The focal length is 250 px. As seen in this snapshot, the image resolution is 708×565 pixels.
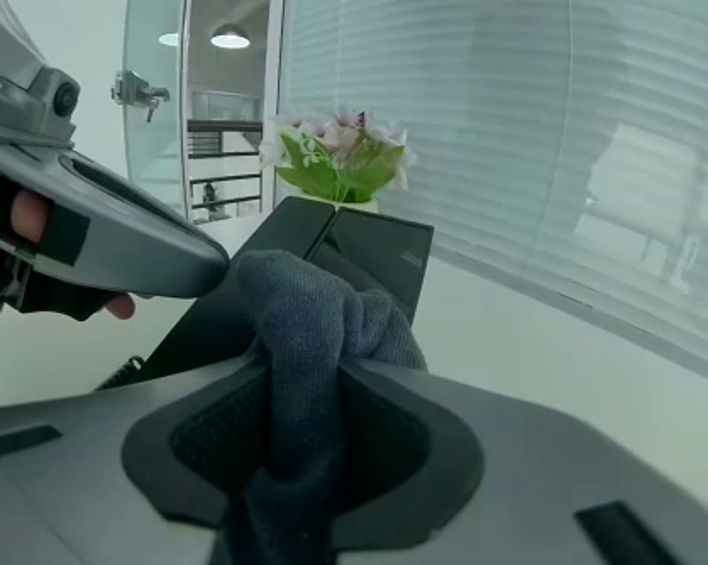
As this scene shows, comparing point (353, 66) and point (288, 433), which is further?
point (353, 66)

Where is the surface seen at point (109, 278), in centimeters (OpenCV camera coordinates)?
(-8.8, 0.3, 6.9)

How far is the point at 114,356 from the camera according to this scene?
15.6 centimetres

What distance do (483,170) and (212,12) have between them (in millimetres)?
3611

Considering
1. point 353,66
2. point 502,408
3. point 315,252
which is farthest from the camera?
point 353,66

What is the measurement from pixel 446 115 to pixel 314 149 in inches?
8.16

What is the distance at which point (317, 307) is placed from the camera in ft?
0.349

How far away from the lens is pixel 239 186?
2.112m

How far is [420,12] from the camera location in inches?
10.07

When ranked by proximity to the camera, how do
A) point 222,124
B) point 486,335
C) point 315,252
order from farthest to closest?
point 222,124 → point 486,335 → point 315,252

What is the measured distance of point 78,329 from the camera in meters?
0.160

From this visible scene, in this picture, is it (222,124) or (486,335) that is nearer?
(486,335)

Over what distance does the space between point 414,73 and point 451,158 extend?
0.144 meters

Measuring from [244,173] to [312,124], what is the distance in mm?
2141

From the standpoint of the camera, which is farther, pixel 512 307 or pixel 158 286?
pixel 512 307

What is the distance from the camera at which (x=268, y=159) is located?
0.295 metres

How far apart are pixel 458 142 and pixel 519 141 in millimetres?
83

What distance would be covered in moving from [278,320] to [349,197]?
239 mm

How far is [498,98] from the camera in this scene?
26.7 cm

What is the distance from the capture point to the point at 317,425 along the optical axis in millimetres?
99

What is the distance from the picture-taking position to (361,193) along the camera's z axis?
300mm

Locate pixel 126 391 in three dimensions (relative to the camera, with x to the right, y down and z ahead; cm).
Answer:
(-6.6, 3.8, 5.9)

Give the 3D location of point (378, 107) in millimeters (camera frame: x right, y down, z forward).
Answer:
(52, -288, 368)
